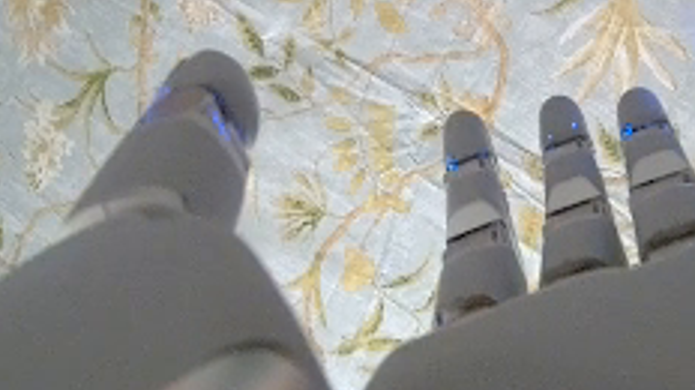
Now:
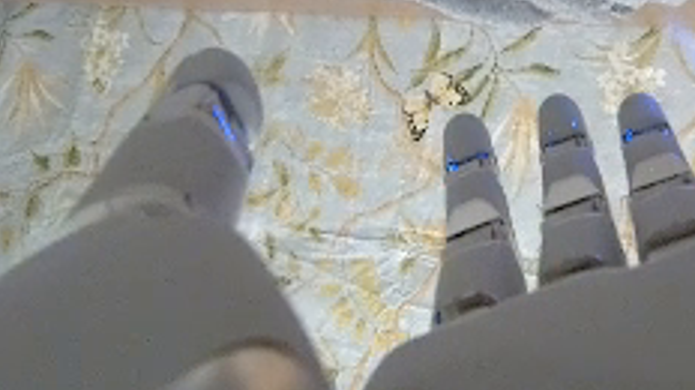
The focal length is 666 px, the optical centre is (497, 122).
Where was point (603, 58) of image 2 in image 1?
out of view
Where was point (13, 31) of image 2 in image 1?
out of view
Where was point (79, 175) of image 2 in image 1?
out of view
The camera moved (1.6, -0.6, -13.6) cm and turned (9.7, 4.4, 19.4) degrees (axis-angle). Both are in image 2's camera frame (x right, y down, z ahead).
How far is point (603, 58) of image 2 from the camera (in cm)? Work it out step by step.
In image 1: out of view, so can't triangulate
Depth by eye ≈ 75.7 cm
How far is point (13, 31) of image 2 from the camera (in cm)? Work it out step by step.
In image 1: out of view, so can't triangulate
Depth by eye ≈ 90.1 cm
